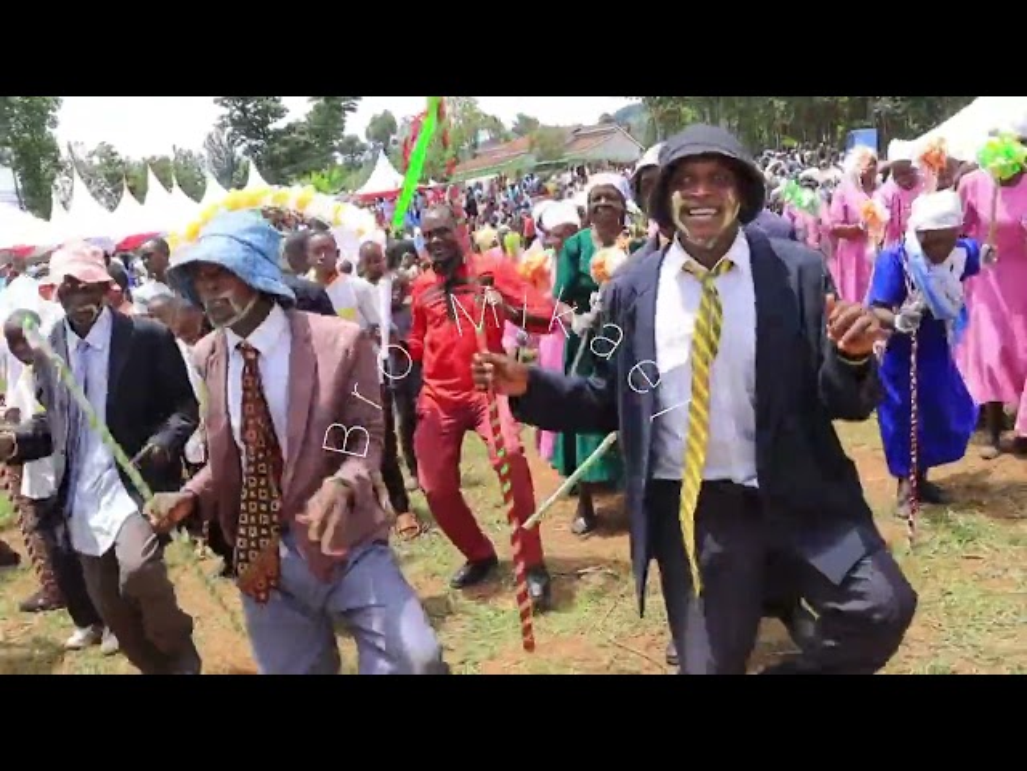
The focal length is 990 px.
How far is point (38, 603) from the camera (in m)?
5.590
